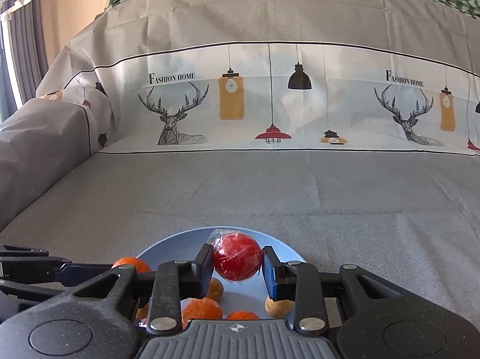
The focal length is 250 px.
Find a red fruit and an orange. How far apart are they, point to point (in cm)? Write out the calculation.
Red fruit: at (237, 257), depth ~ 12.5 cm
Orange: at (198, 308), depth ~ 19.3 cm
Difference across the image ~ 7.2 cm
Depth difference = 19.3 - 12.5 = 6.8 cm
Total distance = sqrt(difference across the image**2 + depth difference**2) = sqrt(7.2**2 + 6.8**2) = 9.9 cm
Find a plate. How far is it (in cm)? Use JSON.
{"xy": [247, 295], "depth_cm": 24.1}
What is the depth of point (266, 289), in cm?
24.4
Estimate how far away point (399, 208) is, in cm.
33.2
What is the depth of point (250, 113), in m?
0.601
